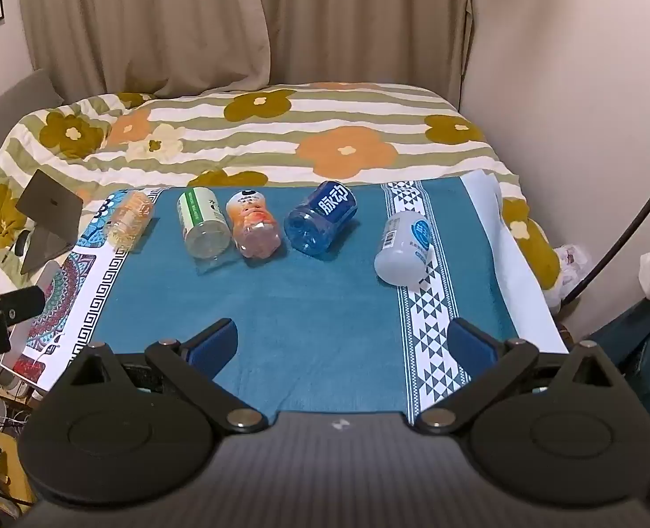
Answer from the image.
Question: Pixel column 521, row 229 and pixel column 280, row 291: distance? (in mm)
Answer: approx. 497 millimeters

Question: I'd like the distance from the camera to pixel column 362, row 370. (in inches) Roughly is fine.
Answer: approx. 13 inches

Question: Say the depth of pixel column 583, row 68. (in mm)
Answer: approx. 536 millimeters

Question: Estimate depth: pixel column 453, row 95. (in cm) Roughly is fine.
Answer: approx. 131 centimeters

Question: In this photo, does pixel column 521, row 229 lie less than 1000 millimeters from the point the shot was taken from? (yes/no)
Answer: yes

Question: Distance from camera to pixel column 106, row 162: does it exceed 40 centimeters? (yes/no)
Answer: yes

